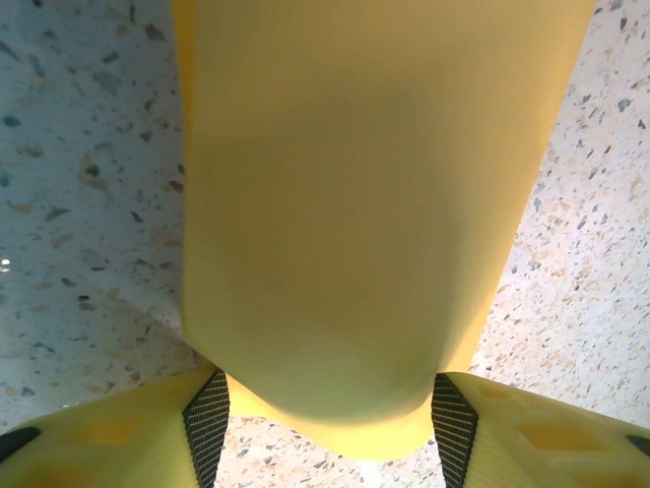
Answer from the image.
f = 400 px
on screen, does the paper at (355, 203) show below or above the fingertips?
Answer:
In the image, the paper at (355, 203) is above the fingertips.
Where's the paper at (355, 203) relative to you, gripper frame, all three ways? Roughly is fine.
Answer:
It needs 1 cm right, 4 cm up and 1 cm forward.
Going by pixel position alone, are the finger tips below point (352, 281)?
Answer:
Yes.
